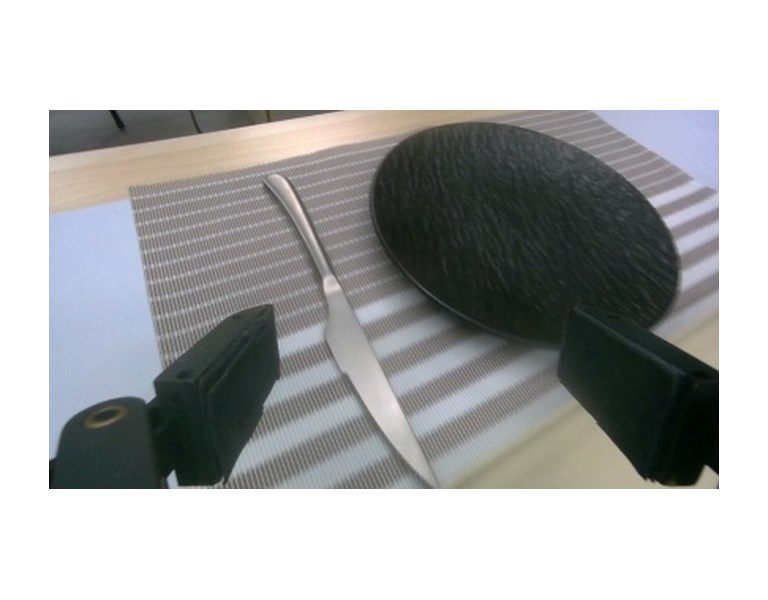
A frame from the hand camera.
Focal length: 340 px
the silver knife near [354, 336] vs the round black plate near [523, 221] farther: the round black plate
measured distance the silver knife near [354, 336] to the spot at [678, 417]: 14.6 cm
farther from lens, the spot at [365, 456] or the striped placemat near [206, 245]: the striped placemat near [206, 245]
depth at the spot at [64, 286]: 18.9 cm
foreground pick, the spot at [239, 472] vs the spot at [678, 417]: the spot at [678, 417]
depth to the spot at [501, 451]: 16.2 cm
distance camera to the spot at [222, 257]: 21.2 cm
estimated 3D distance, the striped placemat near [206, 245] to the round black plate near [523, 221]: 21.7 cm
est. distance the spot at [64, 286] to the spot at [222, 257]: 8.3 cm
